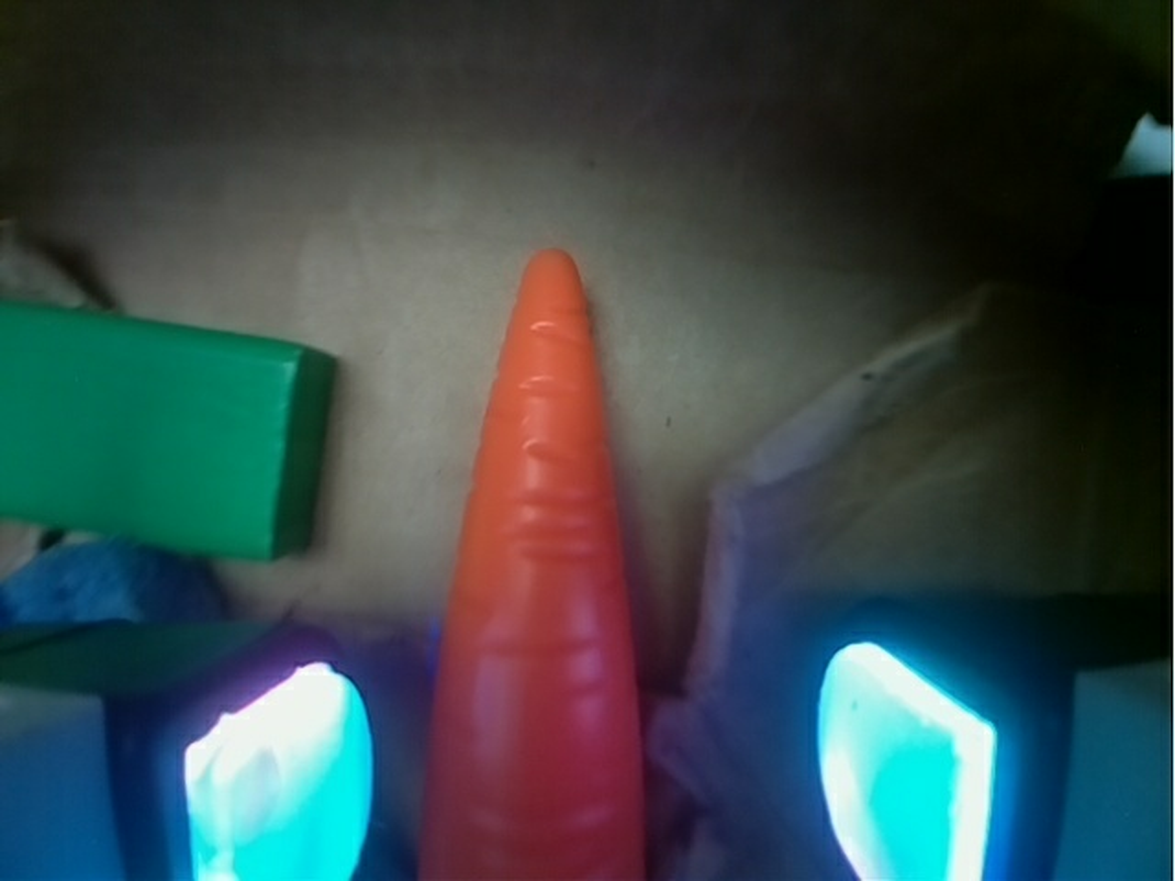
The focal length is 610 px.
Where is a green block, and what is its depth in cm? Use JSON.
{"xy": [166, 435], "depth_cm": 8.3}
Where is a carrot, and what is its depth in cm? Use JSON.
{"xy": [533, 790], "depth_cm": 6.7}
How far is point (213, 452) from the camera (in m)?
0.08
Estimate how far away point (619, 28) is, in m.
0.09
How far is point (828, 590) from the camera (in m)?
0.09
